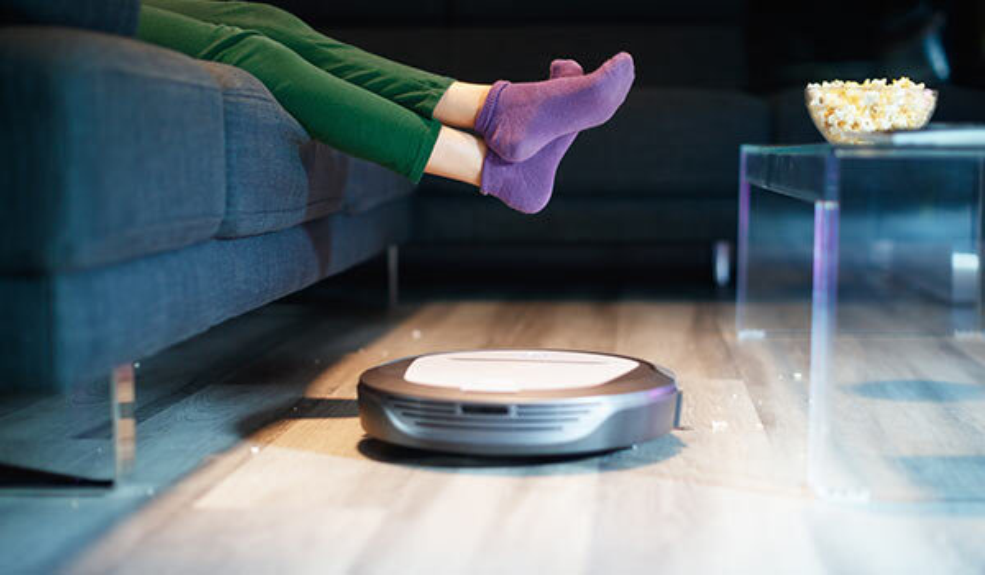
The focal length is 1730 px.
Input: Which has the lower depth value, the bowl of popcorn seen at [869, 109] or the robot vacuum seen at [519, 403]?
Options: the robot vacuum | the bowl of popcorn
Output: the robot vacuum
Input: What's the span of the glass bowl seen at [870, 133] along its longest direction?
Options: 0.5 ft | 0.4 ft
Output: 0.5 ft
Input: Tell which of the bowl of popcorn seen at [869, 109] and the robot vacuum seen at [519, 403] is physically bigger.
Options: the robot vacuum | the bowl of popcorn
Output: the robot vacuum
